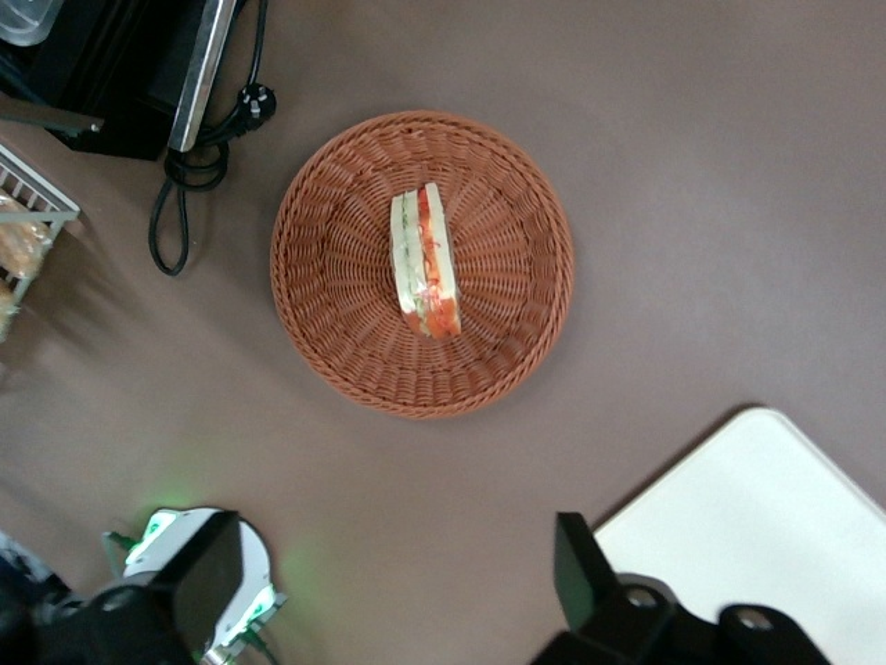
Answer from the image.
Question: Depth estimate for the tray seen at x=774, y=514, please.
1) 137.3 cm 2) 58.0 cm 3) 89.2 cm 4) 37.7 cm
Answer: 2

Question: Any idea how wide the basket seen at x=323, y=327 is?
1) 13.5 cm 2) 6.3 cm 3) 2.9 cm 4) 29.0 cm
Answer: 4

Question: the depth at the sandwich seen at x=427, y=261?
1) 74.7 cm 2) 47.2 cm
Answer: 2

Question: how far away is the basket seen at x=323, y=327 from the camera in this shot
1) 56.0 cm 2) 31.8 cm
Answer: 1

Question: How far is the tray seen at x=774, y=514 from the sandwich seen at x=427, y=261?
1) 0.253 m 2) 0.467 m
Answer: 2

